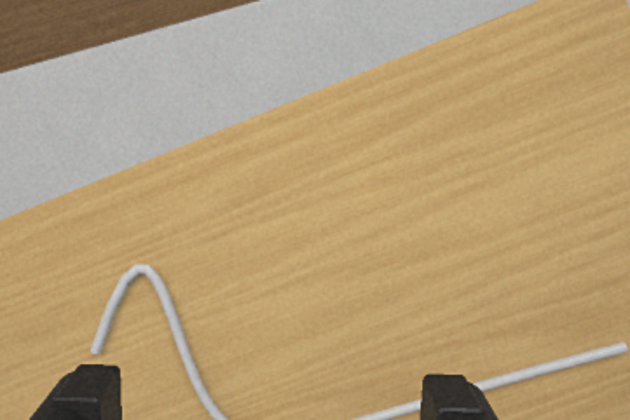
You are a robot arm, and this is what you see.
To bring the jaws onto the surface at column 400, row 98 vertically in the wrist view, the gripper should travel 5.6 cm up.
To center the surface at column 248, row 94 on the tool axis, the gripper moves 2.1 cm left and 5.8 cm up.
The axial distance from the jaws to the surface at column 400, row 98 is 25.1 cm.
